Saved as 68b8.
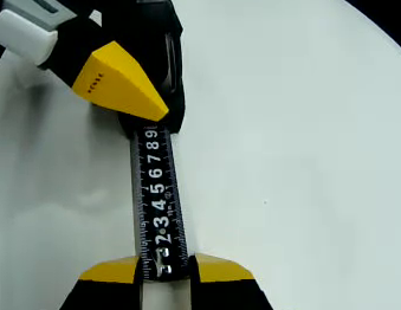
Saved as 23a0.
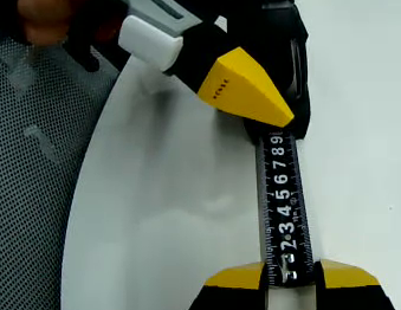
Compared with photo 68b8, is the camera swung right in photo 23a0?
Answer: No.
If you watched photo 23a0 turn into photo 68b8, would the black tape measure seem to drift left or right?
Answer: Left.
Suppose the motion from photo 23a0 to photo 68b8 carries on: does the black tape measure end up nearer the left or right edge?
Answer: Left.
